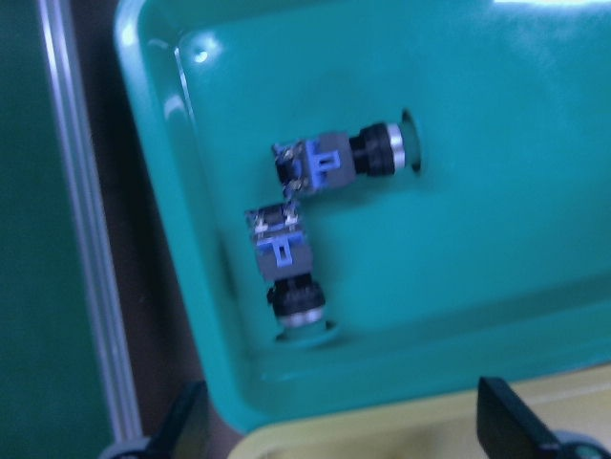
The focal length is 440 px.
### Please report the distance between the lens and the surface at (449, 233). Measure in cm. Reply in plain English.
The z-distance from the camera to the surface at (449, 233) is 26.9 cm.

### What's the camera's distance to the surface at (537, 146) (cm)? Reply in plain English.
Along the camera's viewing axis, the surface at (537, 146) is 26.7 cm out.

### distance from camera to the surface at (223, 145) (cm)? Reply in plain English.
The surface at (223, 145) lies at roughly 25.6 cm from the camera.

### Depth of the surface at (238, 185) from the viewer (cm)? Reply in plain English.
In this image, the depth of the surface at (238, 185) is roughly 25.9 cm.

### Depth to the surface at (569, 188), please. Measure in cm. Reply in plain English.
The surface at (569, 188) is at a depth of 27.1 cm.

